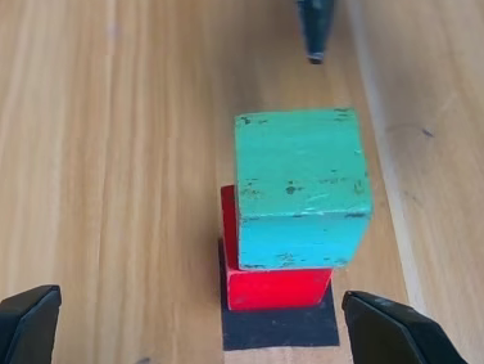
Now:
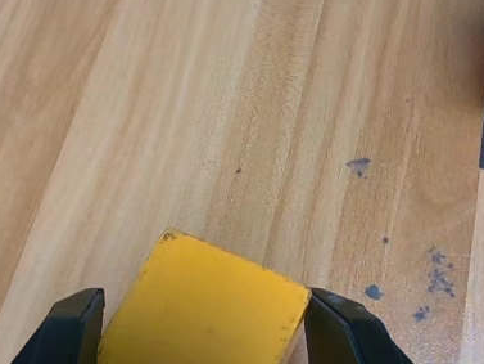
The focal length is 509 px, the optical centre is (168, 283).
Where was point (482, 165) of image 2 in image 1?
[225, 348]
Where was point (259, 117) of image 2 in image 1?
[67, 337]
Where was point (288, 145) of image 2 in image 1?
[91, 357]
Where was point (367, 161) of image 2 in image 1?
[148, 359]
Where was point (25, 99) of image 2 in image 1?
out of view
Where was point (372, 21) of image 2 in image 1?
[137, 245]
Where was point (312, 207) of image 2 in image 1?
out of view
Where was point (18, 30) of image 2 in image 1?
out of view
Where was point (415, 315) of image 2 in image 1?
out of view
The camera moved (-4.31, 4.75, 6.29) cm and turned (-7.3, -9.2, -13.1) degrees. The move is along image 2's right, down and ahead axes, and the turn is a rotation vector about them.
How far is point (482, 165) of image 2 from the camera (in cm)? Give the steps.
Same point in image 1: (225, 348)
Lens distortion: small
Without the rotation = (225, 348) rotated by (7.3, 9.2, 13.1) degrees = (299, 305)
Parallax in x = 299 - 482 = -183 px
Pixels from centre = 299 - 168 = 131 px
Depth = (focal length · move right - pixels from centre · move ahead) / parallax = (509 · (-4.31) - 131 · 6.29) / (-183) = (-2193.79 - 823.99) / (-183) = -3017.78 / (-183) = 16.5 cm
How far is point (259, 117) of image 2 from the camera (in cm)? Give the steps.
Same point in image 1: (67, 337)
Lens distortion: small
Without the rotation = (67, 337) rotated by (7.3, 9.2, 13.1) degrees = (148, 257)
Parallax in y = 257 - 117 = 140 px
Pixels from centre = 257 - 283 = -26 px
Depth = (focal length · move down - pixels from centre · move ahead) / parallax = (509 · 4.75 - (-26) · 6.29) / 140 = (2417.75 - (-163.54)) / 140 = 2581.29 / 140 = 18.4 cm
